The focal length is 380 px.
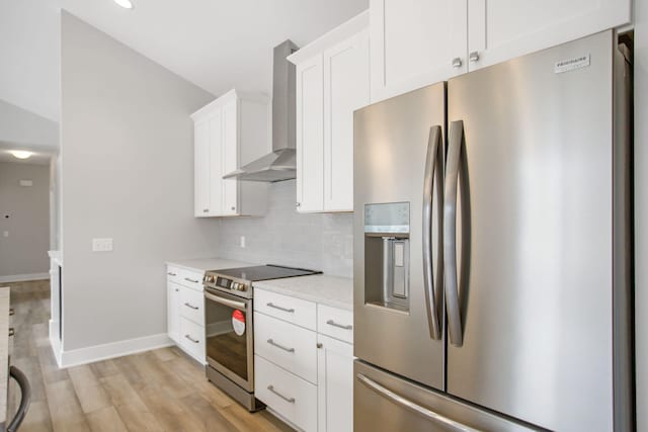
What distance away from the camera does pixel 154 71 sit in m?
4.02

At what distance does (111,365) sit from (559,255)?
382 centimetres

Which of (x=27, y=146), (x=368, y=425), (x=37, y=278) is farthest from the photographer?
(x=37, y=278)

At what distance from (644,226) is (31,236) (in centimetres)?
1107

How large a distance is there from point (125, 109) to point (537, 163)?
3.91m

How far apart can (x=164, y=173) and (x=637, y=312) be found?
13.3ft

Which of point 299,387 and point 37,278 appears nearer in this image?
point 299,387

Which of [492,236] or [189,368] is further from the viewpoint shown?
[189,368]

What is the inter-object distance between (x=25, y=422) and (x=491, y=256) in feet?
10.2

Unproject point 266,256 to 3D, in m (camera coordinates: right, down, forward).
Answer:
(-0.55, 0.39, 3.66)

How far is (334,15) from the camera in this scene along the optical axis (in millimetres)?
2502

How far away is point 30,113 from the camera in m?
6.10

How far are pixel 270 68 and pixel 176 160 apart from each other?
1.55m

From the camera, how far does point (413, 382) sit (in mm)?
1391

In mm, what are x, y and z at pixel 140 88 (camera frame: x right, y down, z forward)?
(-1890, -1312, 3936)

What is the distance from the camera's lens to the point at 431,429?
1.31 metres

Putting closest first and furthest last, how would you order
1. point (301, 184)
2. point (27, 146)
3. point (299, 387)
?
point (299, 387) < point (301, 184) < point (27, 146)

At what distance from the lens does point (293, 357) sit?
2.24 m

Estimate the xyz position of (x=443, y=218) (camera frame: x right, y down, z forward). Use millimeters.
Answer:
(385, 6, 1227)

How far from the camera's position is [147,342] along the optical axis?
3932mm

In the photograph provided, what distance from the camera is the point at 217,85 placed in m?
4.09

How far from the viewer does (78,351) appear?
356 centimetres

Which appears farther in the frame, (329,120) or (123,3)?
(123,3)
